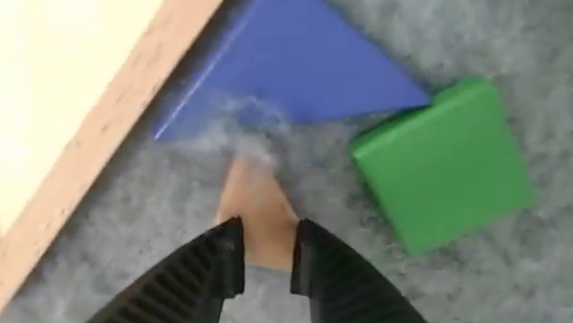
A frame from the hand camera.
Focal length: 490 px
Which side of the green square, left or right as the camera sees it, would you poke so that it slides closer to the blue triangle?
Right.

If you cut out the blue triangle and the green square and pasted them in a row reversing their left-to-right order, which would be leftmost, the blue triangle or the green square?
The green square.

